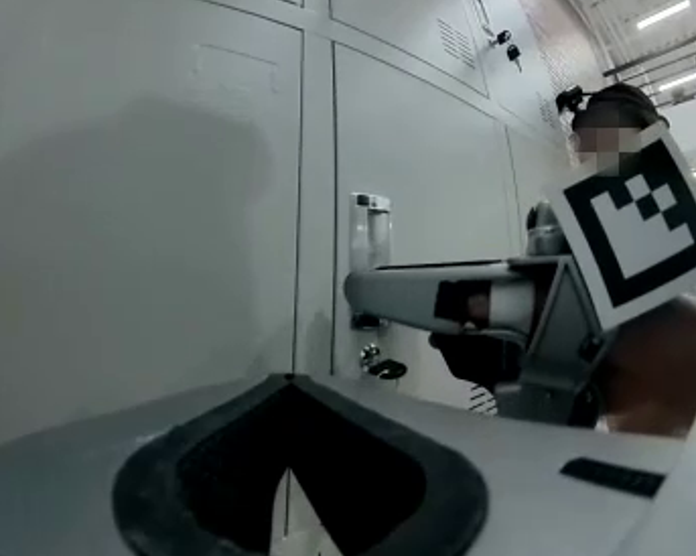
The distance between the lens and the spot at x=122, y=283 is 5.7 in.
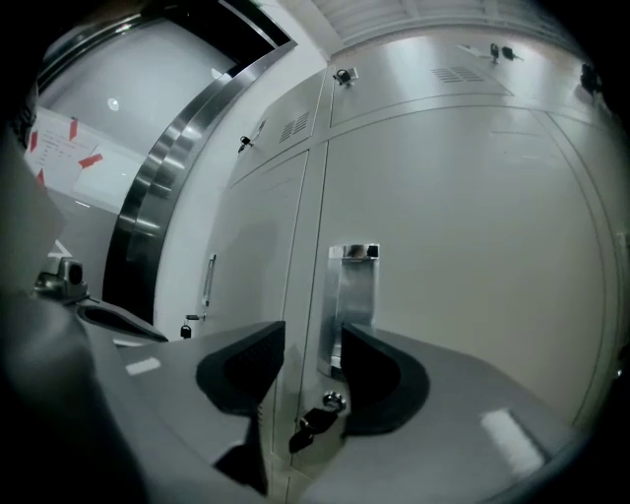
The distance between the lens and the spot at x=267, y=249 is 6.8 in.
